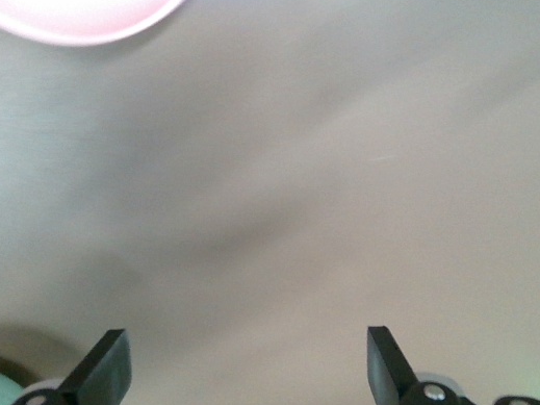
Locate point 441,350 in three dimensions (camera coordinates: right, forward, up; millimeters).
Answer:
(158, 371, -136)

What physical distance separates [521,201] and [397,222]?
9.3 centimetres

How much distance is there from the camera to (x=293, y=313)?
33.8cm

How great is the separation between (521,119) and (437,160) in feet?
0.196

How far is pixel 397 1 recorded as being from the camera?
22.2 centimetres

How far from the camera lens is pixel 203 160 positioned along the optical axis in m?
0.265

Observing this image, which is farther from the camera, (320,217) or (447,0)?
(320,217)

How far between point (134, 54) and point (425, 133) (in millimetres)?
188

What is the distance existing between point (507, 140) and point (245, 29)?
18.9cm

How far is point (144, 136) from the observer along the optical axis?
0.834ft

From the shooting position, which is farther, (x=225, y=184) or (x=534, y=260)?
(x=534, y=260)

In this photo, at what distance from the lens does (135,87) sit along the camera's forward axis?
0.238 meters

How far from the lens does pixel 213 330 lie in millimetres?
342

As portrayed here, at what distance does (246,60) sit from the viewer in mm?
234

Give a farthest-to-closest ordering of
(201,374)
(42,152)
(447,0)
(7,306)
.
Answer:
1. (201,374)
2. (7,306)
3. (42,152)
4. (447,0)

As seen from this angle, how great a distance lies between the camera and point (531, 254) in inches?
12.60

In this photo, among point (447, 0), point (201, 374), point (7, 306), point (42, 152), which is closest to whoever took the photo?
point (447, 0)

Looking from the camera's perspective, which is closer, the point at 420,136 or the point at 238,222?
the point at 420,136

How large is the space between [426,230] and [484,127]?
0.085 metres

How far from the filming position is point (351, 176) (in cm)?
27.6

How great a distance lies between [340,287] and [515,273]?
0.146 metres

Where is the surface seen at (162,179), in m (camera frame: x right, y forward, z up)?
(-0.071, 0.270, 0.015)

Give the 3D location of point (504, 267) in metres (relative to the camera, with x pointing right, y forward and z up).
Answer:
(0.191, 0.325, -0.053)
